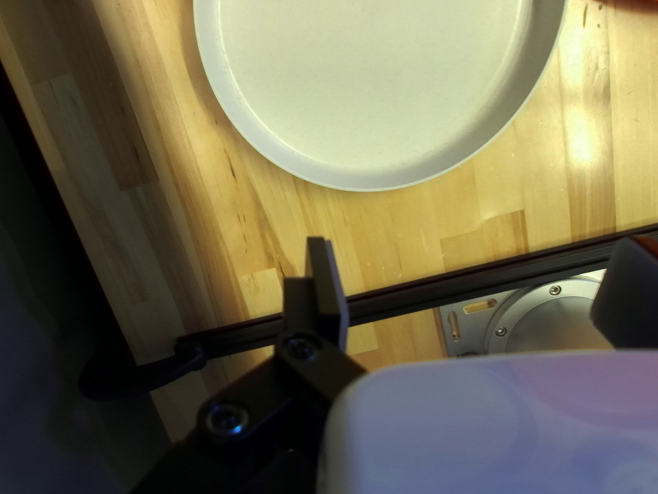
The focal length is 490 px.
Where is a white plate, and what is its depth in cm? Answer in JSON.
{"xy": [378, 82], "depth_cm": 36.0}
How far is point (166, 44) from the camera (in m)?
0.359
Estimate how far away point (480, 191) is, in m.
0.391
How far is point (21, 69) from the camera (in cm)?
36.9
